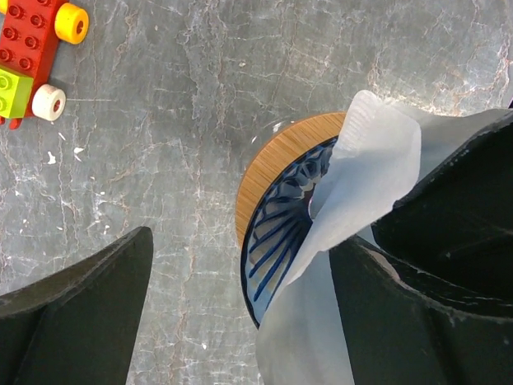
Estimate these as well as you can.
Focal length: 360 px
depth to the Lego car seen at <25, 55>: 10.3 in
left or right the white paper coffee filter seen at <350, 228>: right
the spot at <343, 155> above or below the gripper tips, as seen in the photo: above
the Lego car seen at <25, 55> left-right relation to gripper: left
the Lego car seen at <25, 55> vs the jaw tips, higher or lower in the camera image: higher
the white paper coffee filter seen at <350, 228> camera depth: 4.0 in
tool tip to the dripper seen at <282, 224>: 1.0 in
